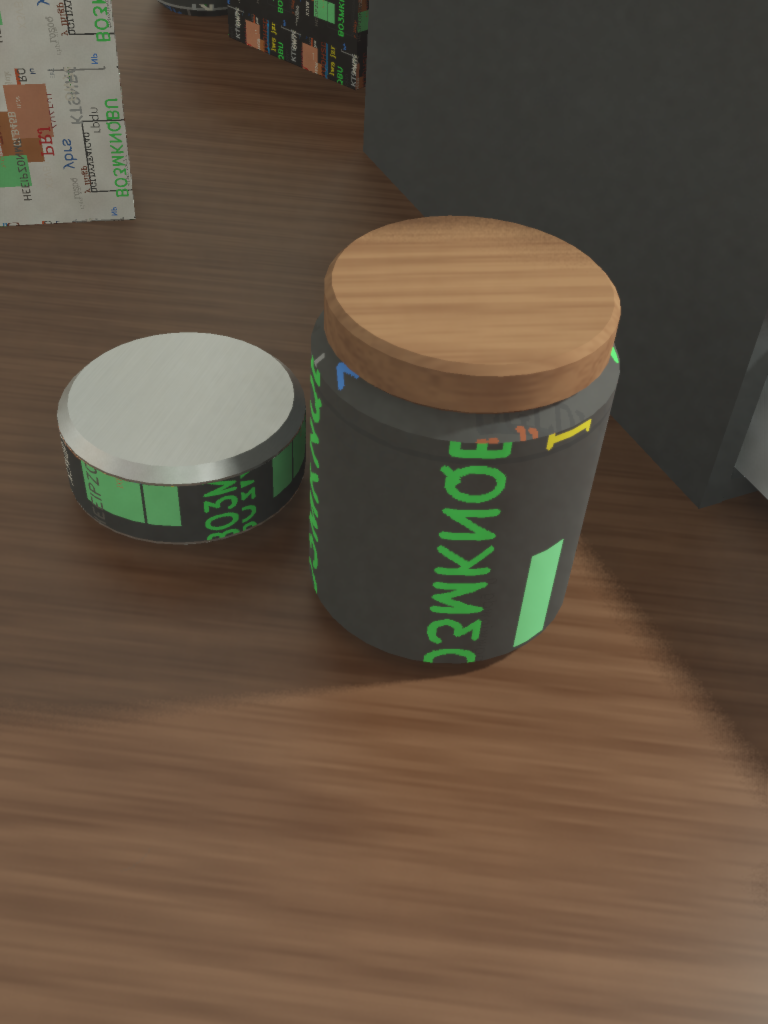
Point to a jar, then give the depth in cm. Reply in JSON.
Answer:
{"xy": [455, 432], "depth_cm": 26.5}

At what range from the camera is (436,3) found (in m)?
0.481

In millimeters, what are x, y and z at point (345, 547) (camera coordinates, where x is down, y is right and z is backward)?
(10, -11, -308)

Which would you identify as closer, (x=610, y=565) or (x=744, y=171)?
(x=744, y=171)

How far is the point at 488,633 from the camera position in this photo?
1.038ft

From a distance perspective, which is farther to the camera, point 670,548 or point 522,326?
point 670,548

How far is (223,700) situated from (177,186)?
1.101ft

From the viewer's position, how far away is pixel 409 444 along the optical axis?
26.9 cm

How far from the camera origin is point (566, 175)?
1.371ft

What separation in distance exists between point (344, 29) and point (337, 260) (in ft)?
1.386

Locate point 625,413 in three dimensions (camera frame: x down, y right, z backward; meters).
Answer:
(-0.039, 0.095, -0.420)

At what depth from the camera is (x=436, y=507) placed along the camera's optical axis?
0.920ft

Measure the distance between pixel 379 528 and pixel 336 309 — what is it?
0.201 ft

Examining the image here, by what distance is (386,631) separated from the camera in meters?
0.319

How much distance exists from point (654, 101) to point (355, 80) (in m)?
0.344

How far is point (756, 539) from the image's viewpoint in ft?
1.247

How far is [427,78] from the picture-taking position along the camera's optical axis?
50.7 centimetres
